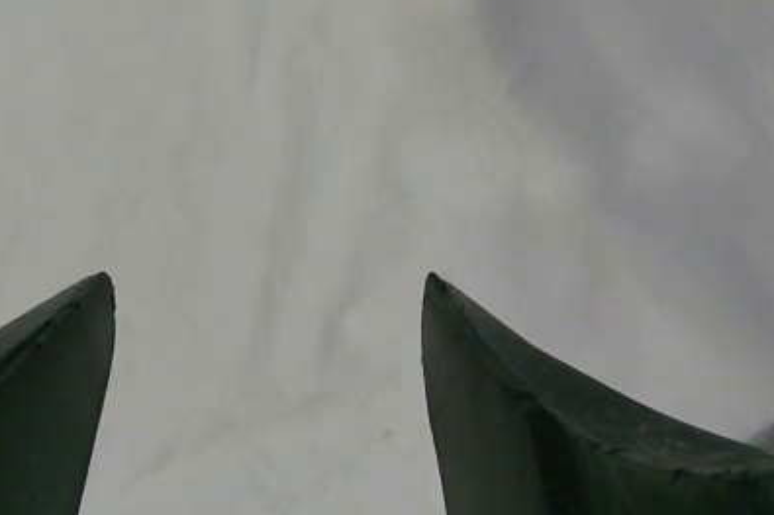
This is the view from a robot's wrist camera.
* **jaw tips to the white cloth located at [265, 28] forward along the approach axis:** 15.0 cm
